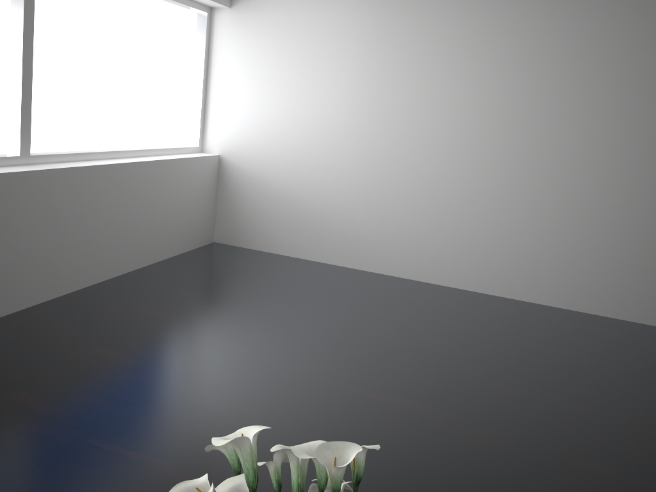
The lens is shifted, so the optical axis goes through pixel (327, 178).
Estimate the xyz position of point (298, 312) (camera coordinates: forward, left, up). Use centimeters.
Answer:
(390, 20, -93)

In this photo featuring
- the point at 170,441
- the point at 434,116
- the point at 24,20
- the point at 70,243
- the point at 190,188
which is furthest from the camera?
the point at 190,188

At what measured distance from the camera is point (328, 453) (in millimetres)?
1043

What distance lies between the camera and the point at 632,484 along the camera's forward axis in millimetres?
2309

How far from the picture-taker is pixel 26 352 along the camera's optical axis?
2.95m

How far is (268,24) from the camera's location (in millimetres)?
5199

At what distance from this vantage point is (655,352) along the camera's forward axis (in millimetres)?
3766

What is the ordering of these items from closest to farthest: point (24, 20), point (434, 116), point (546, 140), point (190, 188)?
1. point (24, 20)
2. point (546, 140)
3. point (434, 116)
4. point (190, 188)

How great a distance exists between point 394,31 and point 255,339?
9.24 ft

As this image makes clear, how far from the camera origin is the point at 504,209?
4.61 metres

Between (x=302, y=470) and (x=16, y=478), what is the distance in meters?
1.47

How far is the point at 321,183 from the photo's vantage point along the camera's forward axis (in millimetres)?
5147

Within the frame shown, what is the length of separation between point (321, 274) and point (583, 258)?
2.11 meters

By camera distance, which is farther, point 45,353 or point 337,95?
point 337,95

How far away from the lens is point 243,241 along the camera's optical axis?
18.0ft

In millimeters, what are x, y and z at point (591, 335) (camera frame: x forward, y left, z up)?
(3980, -1860, -1108)

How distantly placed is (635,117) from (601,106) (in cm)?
25

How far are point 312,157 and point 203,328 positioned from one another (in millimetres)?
2114

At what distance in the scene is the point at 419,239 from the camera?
488 centimetres

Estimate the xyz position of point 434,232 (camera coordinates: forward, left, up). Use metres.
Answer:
(4.83, -0.91, -0.46)

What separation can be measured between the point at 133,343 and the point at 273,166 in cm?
243

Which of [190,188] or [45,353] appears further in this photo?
[190,188]
